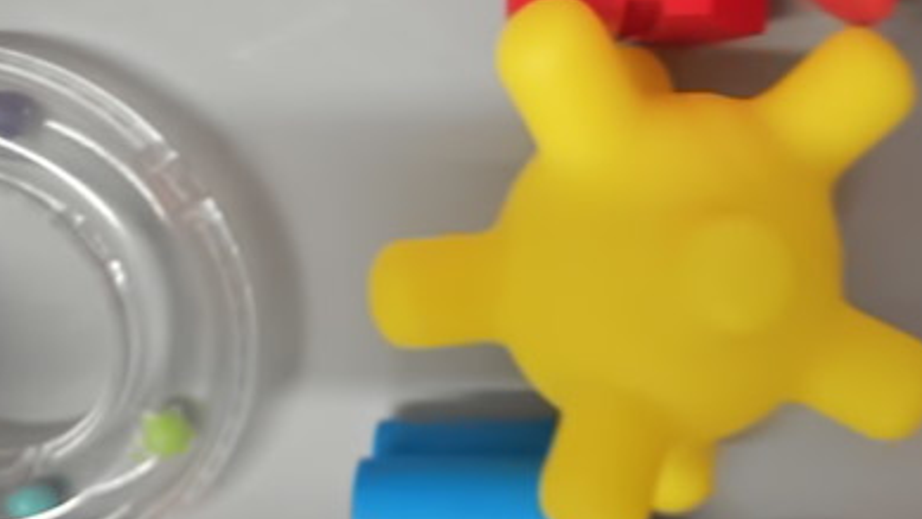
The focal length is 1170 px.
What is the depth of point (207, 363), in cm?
19.7
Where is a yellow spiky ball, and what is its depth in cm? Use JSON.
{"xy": [686, 273], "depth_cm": 13.9}
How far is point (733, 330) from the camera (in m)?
0.14
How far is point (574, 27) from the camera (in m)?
0.15
